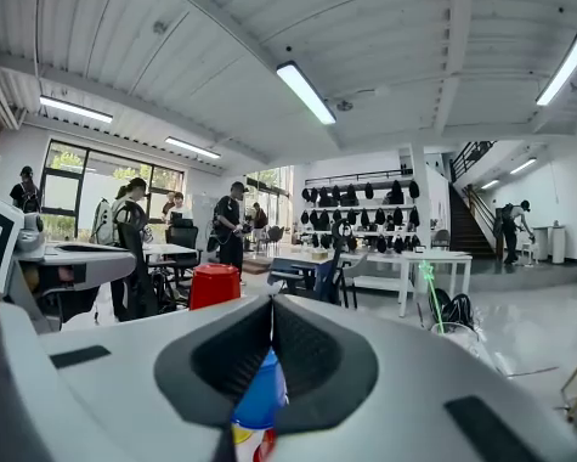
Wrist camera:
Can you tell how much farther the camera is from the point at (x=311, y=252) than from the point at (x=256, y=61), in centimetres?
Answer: by 103 centimeters
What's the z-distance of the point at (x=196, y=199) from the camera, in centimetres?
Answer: Its depth is about 438 centimeters.
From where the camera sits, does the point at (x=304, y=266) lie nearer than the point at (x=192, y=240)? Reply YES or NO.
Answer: YES
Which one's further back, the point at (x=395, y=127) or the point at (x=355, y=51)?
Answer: That's the point at (x=395, y=127).
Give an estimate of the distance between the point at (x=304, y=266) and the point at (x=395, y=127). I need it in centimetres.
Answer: Approximately 299 centimeters.
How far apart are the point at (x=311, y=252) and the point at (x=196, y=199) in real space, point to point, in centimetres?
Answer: Just about 346 centimeters.
